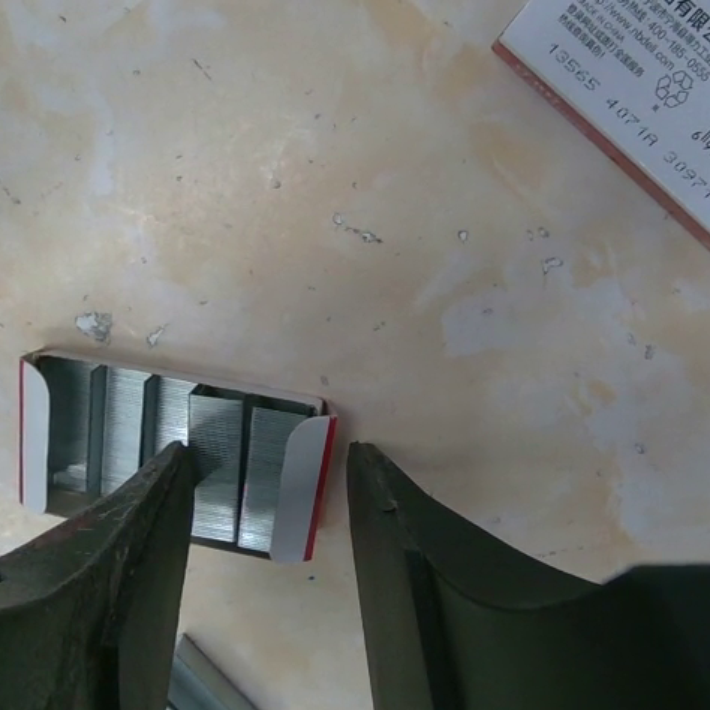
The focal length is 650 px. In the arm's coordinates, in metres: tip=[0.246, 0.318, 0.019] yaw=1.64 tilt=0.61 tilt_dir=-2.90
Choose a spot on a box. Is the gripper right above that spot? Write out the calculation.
Box: pixel (107, 412)
Where the gripper would land: (273, 453)
Error right in the image: about -0.040 m
Error up in the image: about 0.008 m
Image right, in the arm's axes = (cos(yaw), sin(yaw)) = (cos(1.64), sin(1.64)) = (-0.069, 0.998)
Image up, in the arm's axes = (-sin(yaw), cos(yaw)) = (-0.998, -0.069)
Move = error right * image right + error up * image up = -0.040 * (-0.069, 0.998) + 0.008 * (-0.998, -0.069) = (-0.005, -0.040) m
New position = tip + move = (0.246, 0.318) + (-0.005, -0.040) = (0.241, 0.278) m
Distance to move = sqrt((-0.005)^2 + (-0.040)^2) = 0.040 m
Lined up (within 0.02 m)? 0.040 >= 0.02, so no
